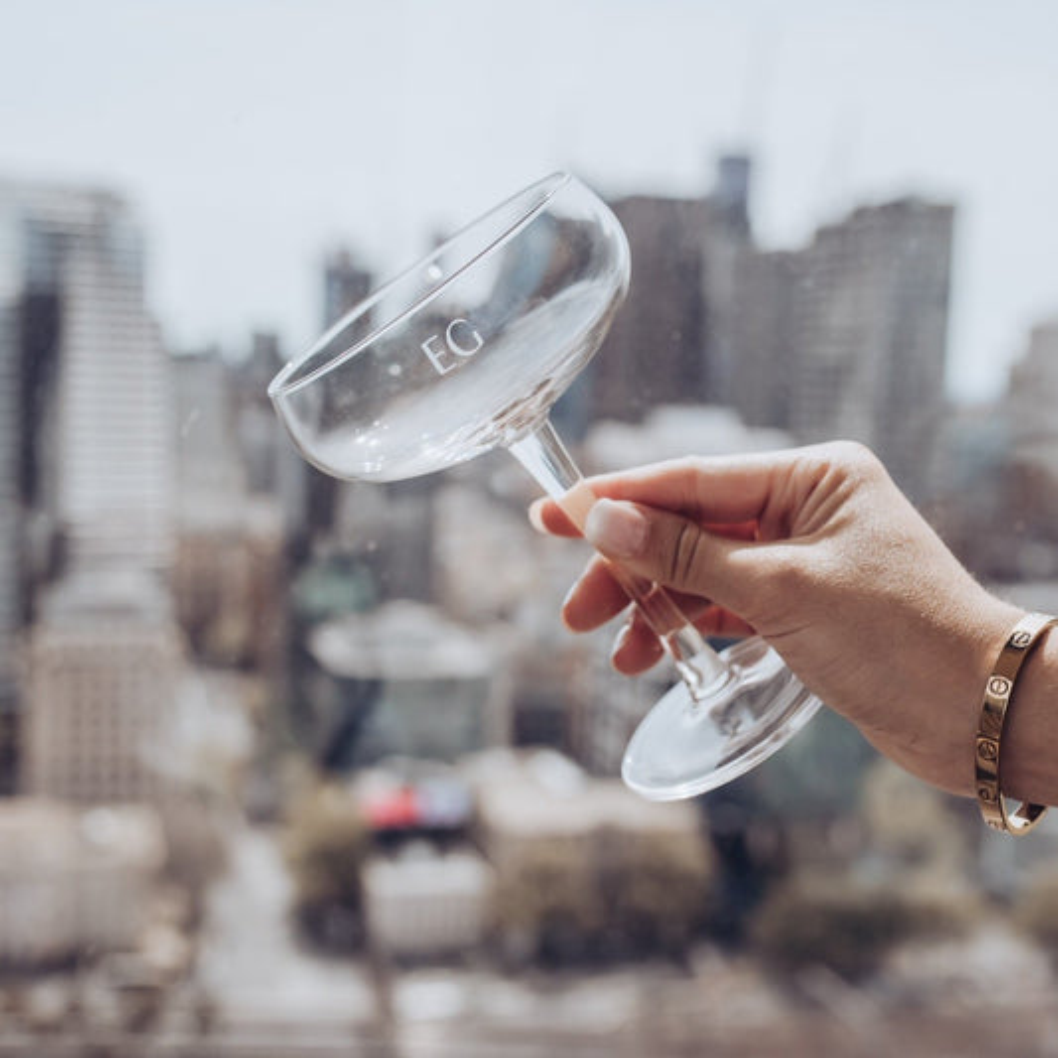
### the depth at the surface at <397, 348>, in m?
about 0.406 m

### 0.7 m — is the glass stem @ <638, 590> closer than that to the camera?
yes

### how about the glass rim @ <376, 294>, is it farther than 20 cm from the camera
yes

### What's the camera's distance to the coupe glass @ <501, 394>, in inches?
about 16.3 in

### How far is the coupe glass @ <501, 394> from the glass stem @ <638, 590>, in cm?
about 8.1 cm

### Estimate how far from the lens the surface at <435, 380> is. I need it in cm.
about 40.6 cm

